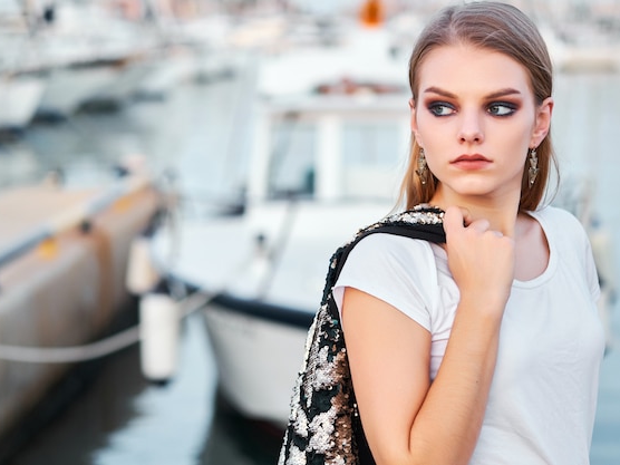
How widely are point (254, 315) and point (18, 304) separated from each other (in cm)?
191

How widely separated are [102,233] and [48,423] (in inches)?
112

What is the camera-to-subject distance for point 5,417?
24.2ft

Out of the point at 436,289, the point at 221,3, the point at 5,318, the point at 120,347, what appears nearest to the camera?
the point at 436,289

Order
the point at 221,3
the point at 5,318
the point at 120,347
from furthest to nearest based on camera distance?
1. the point at 221,3
2. the point at 120,347
3. the point at 5,318

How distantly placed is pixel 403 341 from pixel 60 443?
23.2 ft

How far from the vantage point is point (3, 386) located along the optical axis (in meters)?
7.38

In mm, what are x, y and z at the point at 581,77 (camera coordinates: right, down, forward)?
(14734, -8412, 59123)

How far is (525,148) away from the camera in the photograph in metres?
1.56

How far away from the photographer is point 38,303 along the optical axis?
27.1 feet

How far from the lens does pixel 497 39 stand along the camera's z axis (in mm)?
1502

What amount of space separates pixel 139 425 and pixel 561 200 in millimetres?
3617

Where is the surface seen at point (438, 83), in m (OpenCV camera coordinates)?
(0.18, -0.21, 1.52)

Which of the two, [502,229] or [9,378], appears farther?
[9,378]

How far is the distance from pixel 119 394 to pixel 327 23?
27873mm

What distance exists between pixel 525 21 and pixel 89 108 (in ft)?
146

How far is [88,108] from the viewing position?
147 feet

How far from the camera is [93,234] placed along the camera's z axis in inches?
416

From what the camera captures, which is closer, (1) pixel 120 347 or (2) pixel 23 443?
(2) pixel 23 443

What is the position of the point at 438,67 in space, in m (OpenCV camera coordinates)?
(0.18, -0.23, 1.52)

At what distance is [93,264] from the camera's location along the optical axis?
398 inches

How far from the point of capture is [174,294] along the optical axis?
805 centimetres
